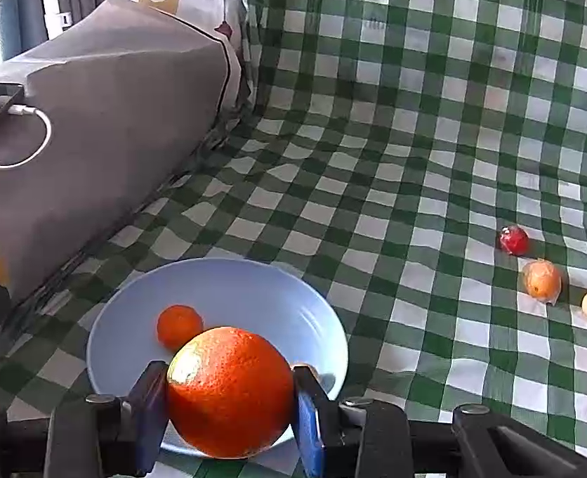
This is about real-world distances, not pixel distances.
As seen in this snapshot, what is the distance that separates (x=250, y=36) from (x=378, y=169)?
10.28 inches

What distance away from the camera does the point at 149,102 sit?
534 millimetres

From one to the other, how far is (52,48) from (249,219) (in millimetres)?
291

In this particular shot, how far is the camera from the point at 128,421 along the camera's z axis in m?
0.090

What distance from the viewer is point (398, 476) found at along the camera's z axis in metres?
0.070

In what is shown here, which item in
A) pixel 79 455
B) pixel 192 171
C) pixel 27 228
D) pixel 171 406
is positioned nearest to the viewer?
pixel 79 455

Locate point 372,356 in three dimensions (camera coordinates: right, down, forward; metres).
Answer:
(0.066, 0.095, 0.421)

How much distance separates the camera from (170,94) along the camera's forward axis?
1.845ft

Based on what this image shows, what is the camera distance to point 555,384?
1.310 feet

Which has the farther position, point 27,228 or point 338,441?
point 27,228

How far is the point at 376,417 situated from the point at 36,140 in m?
0.398

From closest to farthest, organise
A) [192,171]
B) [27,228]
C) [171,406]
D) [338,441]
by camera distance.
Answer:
[338,441]
[171,406]
[27,228]
[192,171]

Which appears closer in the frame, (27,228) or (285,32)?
(27,228)

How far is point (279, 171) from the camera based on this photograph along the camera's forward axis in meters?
0.637

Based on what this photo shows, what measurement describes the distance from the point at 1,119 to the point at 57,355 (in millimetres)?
202

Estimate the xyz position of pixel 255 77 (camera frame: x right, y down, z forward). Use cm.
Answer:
(-5.2, -23.1, 72.5)

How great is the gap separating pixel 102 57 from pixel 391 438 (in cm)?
50.9

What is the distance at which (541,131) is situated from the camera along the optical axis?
0.663 m

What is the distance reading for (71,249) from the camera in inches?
18.21

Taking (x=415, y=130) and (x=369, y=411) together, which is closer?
(x=369, y=411)

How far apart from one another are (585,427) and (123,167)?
49.5 cm

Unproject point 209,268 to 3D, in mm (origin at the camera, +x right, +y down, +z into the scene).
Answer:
(-74, 26, 461)

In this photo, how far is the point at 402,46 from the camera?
68.2 cm
